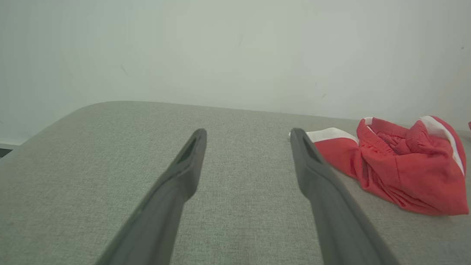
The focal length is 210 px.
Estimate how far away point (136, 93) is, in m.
0.61
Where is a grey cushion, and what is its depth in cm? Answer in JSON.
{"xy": [56, 196], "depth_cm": 22.3}
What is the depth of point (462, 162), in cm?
25.9
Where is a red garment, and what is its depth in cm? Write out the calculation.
Position in the image: (406, 162)
Endpoints: (336, 168), (465, 165)
Apparent size = √((465 - 336)² + (168 - 165)²) = 129 px
Actual size ≈ 16.2 cm
Depth = focal length × actual size / apparent size = 210 × 16.2 / 129 = 26.4 cm
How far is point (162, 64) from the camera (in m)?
0.58
